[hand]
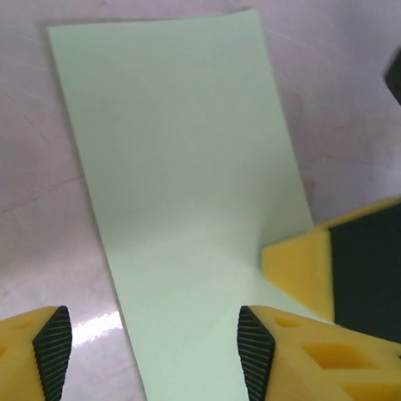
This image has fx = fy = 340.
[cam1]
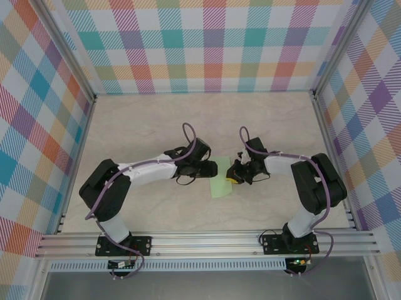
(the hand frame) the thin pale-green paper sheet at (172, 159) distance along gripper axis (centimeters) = 7.2
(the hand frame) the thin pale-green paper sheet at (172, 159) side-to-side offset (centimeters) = right: 0.9
